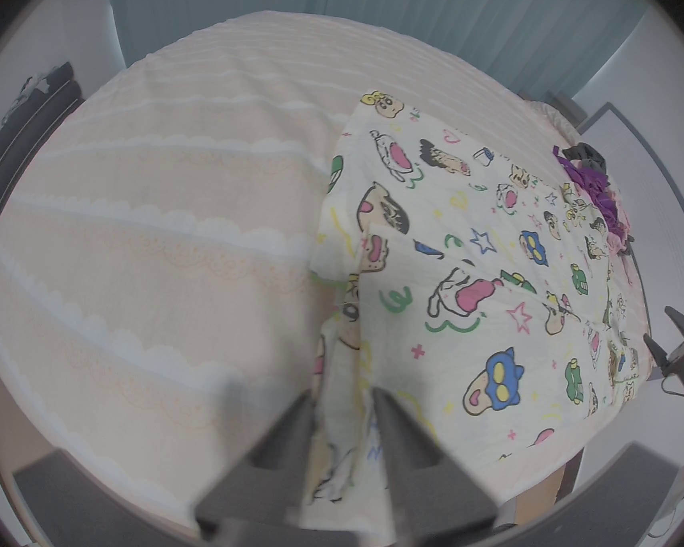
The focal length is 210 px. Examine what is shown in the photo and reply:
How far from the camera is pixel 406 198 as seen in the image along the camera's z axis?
143mm

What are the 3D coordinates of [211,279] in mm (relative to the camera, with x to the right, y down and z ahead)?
(-68, 3, 98)

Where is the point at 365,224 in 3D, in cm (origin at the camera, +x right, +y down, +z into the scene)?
(1.3, -2.9, 12.1)

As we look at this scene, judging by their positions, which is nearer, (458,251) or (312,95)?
(458,251)

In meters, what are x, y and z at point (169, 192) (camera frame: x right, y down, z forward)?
(-0.116, -0.056, 0.111)

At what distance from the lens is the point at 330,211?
123 mm

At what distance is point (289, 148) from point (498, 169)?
25.5cm

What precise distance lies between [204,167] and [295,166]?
0.07m

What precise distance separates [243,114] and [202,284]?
0.542 feet

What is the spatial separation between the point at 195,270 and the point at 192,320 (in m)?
0.03

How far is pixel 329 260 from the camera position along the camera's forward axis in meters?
0.11

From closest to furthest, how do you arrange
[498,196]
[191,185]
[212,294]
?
1. [212,294]
2. [191,185]
3. [498,196]

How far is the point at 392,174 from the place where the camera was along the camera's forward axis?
15.2 cm

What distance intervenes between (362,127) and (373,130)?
1.0cm

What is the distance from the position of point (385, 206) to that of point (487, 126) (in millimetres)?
342

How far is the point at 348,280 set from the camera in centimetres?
10.7

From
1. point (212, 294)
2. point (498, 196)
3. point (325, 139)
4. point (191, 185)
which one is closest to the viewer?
point (212, 294)

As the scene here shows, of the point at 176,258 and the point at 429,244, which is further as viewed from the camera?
the point at 429,244

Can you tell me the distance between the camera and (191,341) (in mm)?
84

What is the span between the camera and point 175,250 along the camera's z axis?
0.325 feet

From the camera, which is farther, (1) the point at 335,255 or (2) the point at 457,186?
(2) the point at 457,186

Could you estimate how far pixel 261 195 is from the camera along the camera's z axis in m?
0.12

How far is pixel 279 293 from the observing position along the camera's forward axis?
0.10 metres
